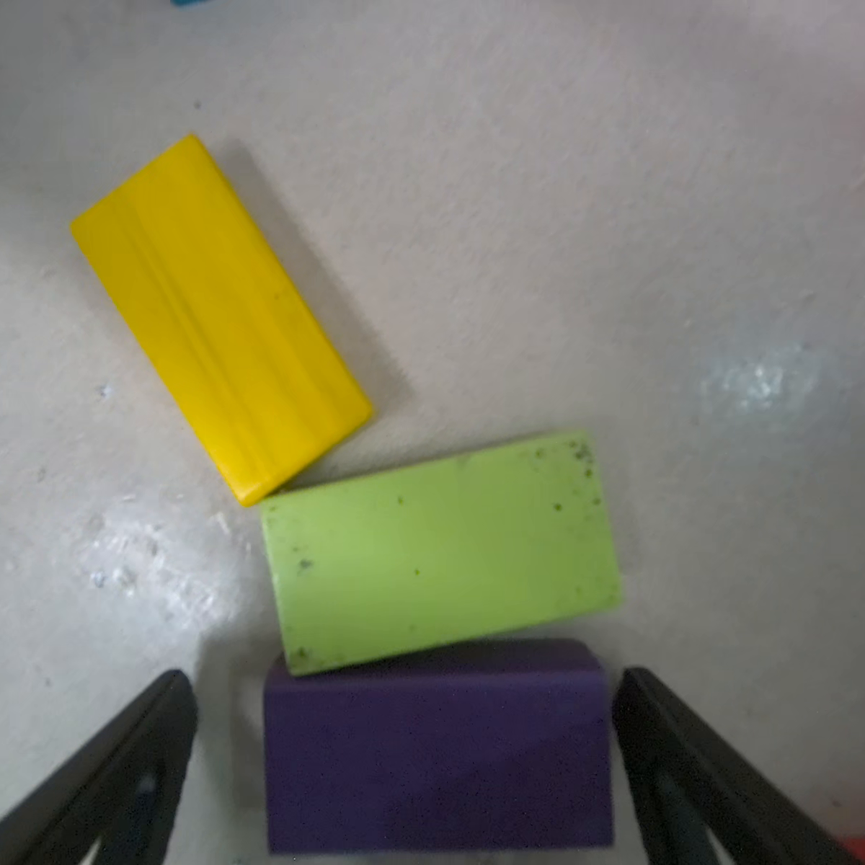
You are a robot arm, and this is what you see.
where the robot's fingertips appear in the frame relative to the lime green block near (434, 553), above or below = below
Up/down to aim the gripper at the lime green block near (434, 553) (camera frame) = up
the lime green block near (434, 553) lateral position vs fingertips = right by 0.2 inches
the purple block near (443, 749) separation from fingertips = 0.4 inches
